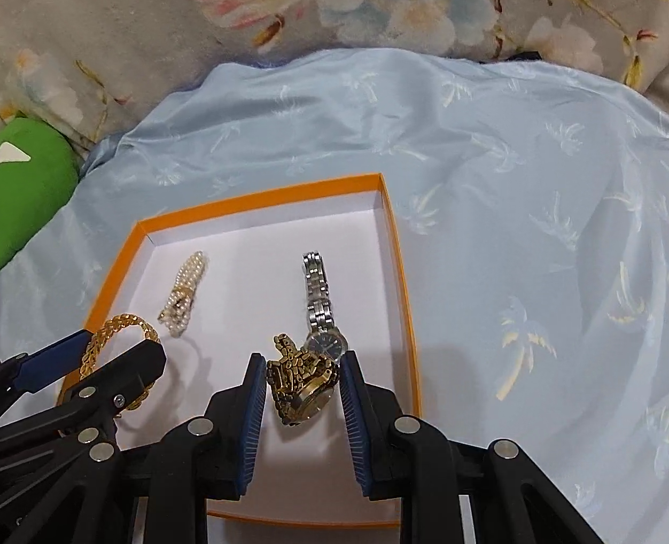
### Quick one: depth of the gold watch at pixel 302,386? Measure in inches.
~4.8 inches.

### As seen in the photo, which lies farther from the camera: the spot at 396,402 or the silver watch at pixel 320,303?
The silver watch at pixel 320,303.

### Less than 2 inches from the camera: is that where the spot at 357,492 is? (yes/no)
No.

### Estimate depth: the spot at 445,15. Measure in inches.
~11.6 inches.

### Give me the depth of the spot at 176,267. Measure in inches.
~9.5 inches.

